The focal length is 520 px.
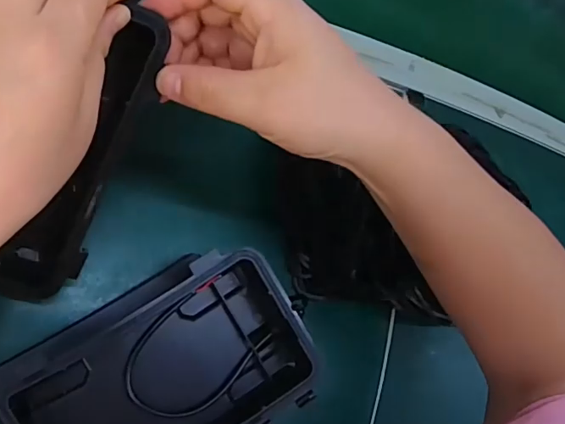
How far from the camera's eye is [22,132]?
0.163 meters

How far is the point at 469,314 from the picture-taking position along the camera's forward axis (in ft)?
0.991

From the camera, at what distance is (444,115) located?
483mm

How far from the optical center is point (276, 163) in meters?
0.374

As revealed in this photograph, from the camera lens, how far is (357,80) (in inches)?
9.31

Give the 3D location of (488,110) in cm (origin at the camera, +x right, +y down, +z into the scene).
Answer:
(22.7, -9.4, 51.7)

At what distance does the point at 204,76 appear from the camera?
0.230 meters

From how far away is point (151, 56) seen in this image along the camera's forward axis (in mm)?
235

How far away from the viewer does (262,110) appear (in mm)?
226

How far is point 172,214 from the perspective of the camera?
360 mm
